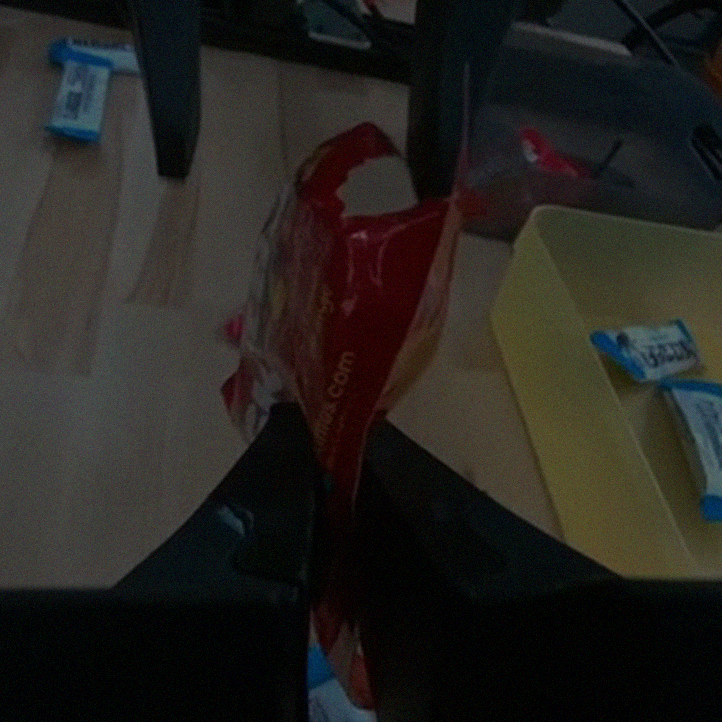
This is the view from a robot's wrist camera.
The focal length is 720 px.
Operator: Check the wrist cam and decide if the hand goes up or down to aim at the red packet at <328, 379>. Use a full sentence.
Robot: To point straight at the red packet at <328, 379>, the robot's hand shifts in its camera picture up.
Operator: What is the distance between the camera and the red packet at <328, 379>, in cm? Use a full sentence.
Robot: The distance between the lens and the red packet at <328, 379> is 8.9 centimeters.
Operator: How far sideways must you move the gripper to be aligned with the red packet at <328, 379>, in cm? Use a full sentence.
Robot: Laterally, the red packet at <328, 379> lies away from the gripper tips by 0.3 centimeters left.
